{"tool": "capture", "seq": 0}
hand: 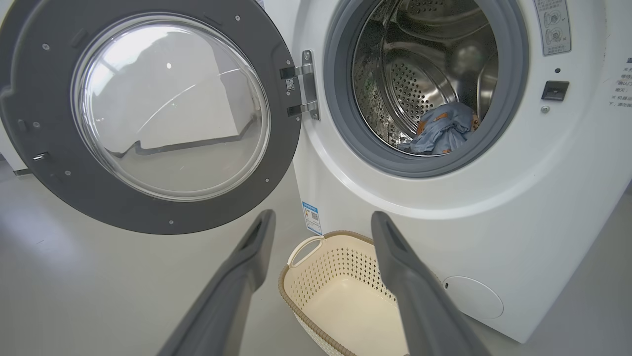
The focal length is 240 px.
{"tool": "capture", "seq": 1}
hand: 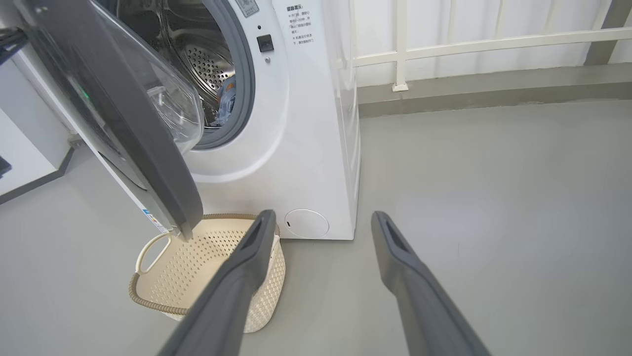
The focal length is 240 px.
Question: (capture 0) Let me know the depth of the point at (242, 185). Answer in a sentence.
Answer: It's roughly 49.0 centimeters from the lens.

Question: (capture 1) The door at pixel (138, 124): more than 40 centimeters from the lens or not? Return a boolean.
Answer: False

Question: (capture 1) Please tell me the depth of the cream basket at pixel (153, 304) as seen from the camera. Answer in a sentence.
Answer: The camera is 41.6 centimeters from the cream basket at pixel (153, 304).

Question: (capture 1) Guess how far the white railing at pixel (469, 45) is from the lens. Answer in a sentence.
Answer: The white railing at pixel (469, 45) sits about 99.9 centimeters away.

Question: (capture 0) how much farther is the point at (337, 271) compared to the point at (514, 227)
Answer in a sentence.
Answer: The point at (337, 271) sits 26.1 centimeters further back.

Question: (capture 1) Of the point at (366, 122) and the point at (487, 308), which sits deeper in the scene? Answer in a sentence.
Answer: The farther one is the point at (366, 122).

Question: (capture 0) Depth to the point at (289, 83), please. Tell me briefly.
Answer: 47.2 centimeters from the camera.

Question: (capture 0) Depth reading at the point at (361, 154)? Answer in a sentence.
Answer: It's 50.5 centimeters away.

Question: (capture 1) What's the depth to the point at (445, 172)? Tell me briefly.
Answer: Somewhere near 73.8 centimeters.

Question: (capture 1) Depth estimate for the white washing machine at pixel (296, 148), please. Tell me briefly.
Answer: Somewhere near 43.7 centimeters.

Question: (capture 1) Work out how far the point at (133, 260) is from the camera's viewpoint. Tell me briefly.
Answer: Around 68.4 centimeters.

